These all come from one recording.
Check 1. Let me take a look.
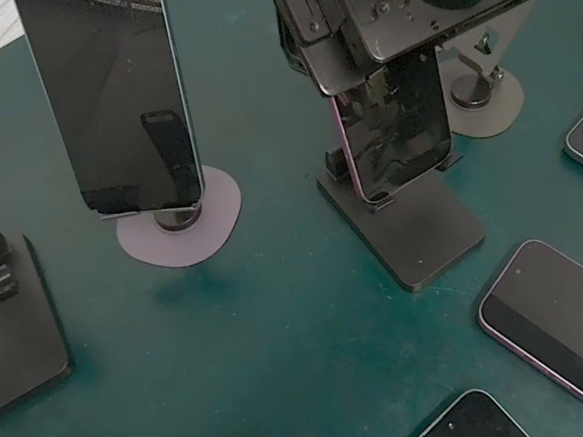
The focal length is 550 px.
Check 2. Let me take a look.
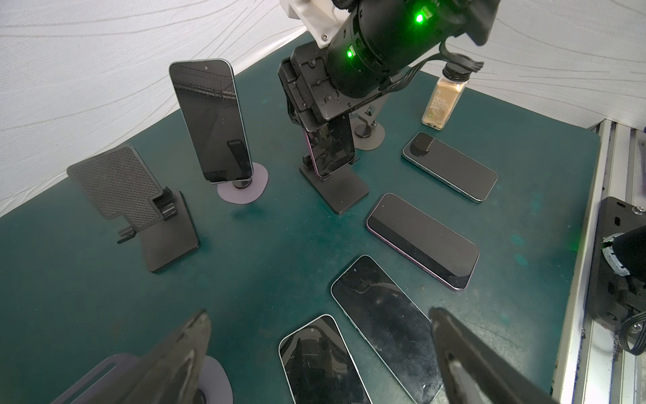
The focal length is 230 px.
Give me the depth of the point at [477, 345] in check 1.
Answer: Somewhere near 31.7 cm.
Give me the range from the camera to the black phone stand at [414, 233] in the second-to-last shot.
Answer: Somewhere near 36.1 cm.
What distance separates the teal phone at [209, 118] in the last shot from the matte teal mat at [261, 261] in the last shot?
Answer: It's about 18.9 cm.
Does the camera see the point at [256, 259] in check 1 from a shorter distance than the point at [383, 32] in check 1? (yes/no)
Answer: no
